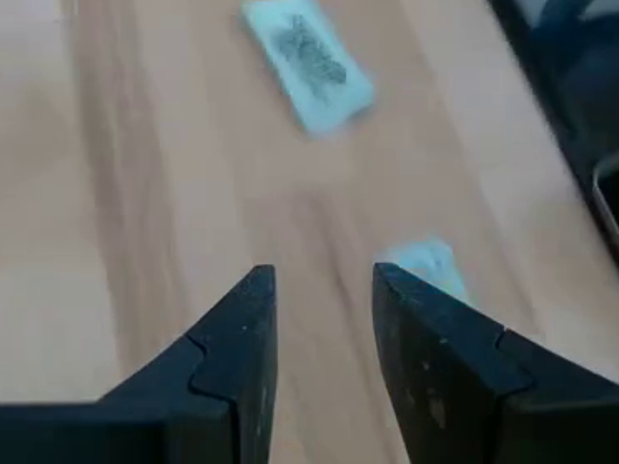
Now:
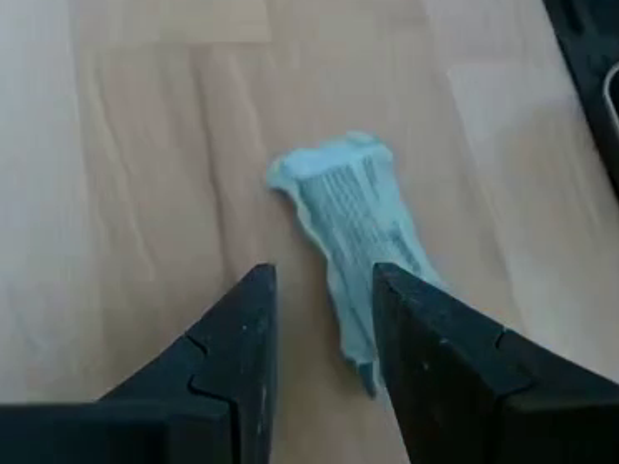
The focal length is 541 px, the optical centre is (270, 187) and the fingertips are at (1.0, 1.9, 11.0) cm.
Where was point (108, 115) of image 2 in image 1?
[267, 242]
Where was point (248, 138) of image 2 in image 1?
[355, 249]
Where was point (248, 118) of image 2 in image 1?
[353, 234]
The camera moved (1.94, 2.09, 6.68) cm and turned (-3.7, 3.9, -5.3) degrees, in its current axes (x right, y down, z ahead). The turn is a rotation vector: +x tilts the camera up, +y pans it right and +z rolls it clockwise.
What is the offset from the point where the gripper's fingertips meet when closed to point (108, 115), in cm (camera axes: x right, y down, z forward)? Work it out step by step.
Same point in image 1: (267, 242)
Lens distortion: small
With the camera's turn undone = (267, 242) rotated by (3.7, -3.9, 5.3) degrees = (227, 205)
Shift in x = 227 - 108 = 119 px
Pixels from centre = 227 - 270 = -43 px
Depth = (focal length * move right - pixels from centre * move ahead) / shift = (541 * 1.94 - (-43) * 6.68) / 119 = (1049.54 - (-287.24)) / 119 = 1336.78 / 119 = 11.2 cm
Right of the camera = (x - centre x) * depth / focal length = (108 - 270) * 11.2 / 541 = -3.4 cm
Down from the camera = (y - centre y) * depth / focal length = (115 - 187) * 11.2 / 541 = -1.5 cm
Offset = (right, down, depth) - fingertips = (-3.4, -1.5, 11.2) - (1.0, 1.9, 11.0) = (-4.4, -3.4, 0.2) cm
Would the fingertips close on that exact spot? no
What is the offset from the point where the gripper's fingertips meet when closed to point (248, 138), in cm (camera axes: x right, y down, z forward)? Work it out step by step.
Same point in image 1: (355, 249)
Lens distortion: small
With the camera's turn undone = (355, 249) rotated by (3.7, -3.9, 5.3) degrees = (313, 219)
Shift in y = 219 - 138 = 81 px
Pixels from centre = 219 - 187 = 32 px
Depth = (focal length * move down - pixels from centre * move ahead) / shift = (541 * 2.09 - 32 * 6.68) / 81 = (1130.69 - 213.76) / 81 = 916.93 / 81 = 11.3 cm
Right of the camera = (x - centre x) * depth / focal length = (248 - 270) * 11.3 / 541 = -0.5 cm
Down from the camera = (y - centre y) * depth / focal length = (138 - 187) * 11.3 / 541 = -1.0 cm
Offset = (right, down, depth) - fingertips = (-0.5, -1.0, 11.3) - (1.0, 1.9, 11.0) = (-1.5, -2.9, 0.3) cm
Would the fingertips close on that exact spot? no
